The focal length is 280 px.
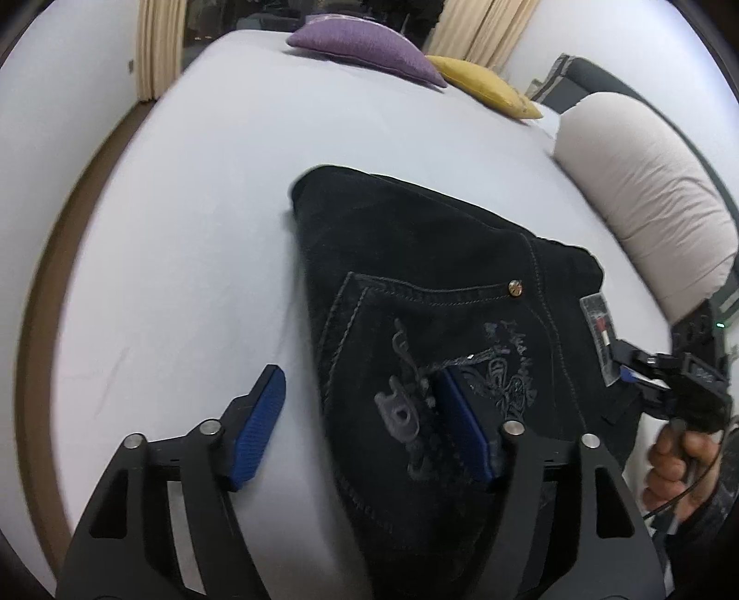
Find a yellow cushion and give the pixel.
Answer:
(485,86)

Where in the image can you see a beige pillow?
(647, 194)

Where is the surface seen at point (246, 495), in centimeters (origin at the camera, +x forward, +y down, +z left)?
(11.3, 9.8, 6.0)

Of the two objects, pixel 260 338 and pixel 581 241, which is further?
pixel 581 241

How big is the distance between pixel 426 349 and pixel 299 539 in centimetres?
12.6

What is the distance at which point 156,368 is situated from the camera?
0.423ft

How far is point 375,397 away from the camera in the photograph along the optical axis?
0.126 m

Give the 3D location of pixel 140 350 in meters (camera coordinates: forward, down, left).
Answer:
(0.130, 0.028, 0.133)

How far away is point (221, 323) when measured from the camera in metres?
0.156

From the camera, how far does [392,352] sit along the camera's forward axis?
5.56 inches

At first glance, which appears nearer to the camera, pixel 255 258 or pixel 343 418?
pixel 343 418

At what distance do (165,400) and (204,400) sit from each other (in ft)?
0.080

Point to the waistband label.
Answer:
(601, 333)

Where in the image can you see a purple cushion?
[365,51]

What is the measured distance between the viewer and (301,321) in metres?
0.173

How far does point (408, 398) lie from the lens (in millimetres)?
131

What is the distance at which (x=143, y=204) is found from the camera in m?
0.178

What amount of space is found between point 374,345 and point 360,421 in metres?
0.038

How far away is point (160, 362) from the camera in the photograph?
0.131 meters

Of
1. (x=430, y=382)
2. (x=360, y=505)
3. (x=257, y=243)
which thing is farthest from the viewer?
(x=257, y=243)

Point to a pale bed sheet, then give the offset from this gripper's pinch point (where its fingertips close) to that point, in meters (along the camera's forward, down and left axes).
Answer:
(185, 231), offset (0.050, -0.089, 0.134)

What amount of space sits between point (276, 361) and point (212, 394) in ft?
0.139
